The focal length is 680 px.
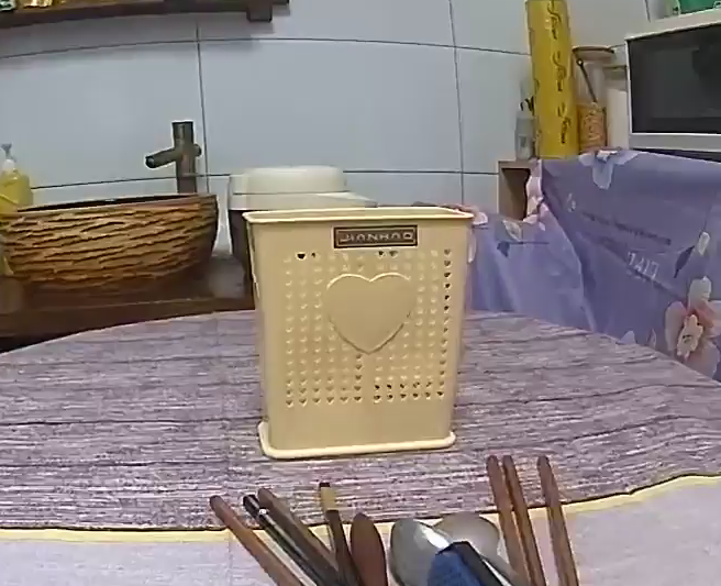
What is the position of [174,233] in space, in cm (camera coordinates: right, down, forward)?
(-28.5, -9.4, 101.4)

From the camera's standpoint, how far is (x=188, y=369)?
0.602m

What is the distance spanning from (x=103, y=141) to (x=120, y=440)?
1.038m

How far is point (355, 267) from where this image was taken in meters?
0.410

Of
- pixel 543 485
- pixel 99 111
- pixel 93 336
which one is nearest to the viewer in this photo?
pixel 543 485

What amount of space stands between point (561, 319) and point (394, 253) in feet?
2.574

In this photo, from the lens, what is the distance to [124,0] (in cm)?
120.3

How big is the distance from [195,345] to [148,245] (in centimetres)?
35.4

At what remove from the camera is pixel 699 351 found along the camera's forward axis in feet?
2.940

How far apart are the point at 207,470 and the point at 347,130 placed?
1.172 meters

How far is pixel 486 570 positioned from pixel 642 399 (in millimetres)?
483

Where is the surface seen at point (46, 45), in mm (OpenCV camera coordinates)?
(-625, -543, 1249)

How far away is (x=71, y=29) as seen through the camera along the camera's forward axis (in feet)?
4.133

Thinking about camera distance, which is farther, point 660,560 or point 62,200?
point 62,200

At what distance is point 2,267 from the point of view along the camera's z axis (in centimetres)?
116.6

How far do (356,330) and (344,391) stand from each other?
42 mm

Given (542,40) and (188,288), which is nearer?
(188,288)

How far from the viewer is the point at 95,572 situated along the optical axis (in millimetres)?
283

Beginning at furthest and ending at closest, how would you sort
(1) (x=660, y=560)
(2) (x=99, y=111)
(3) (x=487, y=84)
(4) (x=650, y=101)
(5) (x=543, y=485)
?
1. (3) (x=487, y=84)
2. (2) (x=99, y=111)
3. (4) (x=650, y=101)
4. (5) (x=543, y=485)
5. (1) (x=660, y=560)

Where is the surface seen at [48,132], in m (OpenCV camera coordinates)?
(-0.631, -0.351, 1.278)

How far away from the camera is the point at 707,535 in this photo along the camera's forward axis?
325mm

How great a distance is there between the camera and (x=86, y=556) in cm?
29.5

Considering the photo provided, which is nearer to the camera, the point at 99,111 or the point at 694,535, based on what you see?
the point at 694,535
